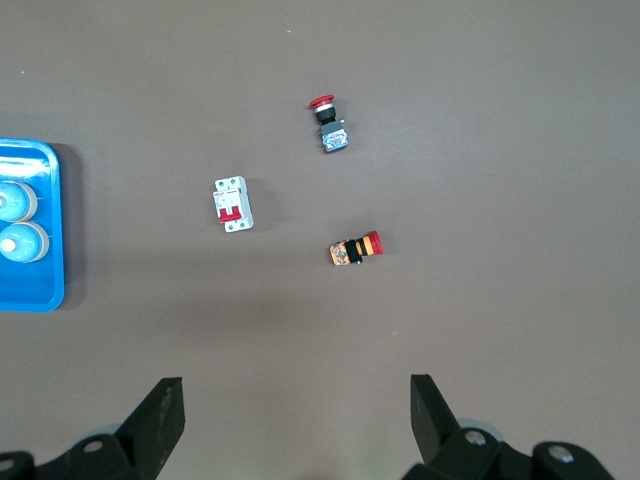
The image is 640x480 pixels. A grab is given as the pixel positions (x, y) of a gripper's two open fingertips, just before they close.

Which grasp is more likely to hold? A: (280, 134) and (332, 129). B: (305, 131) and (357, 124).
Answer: B

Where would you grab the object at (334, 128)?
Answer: [[312, 130], [346, 119]]

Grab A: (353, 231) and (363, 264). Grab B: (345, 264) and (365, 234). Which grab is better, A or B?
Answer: A

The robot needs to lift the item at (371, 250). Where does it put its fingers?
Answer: [[349, 232], [361, 265]]

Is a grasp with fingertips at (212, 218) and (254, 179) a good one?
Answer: Yes

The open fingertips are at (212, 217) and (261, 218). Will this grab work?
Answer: Yes

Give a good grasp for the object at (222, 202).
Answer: [[214, 208], [253, 200]]

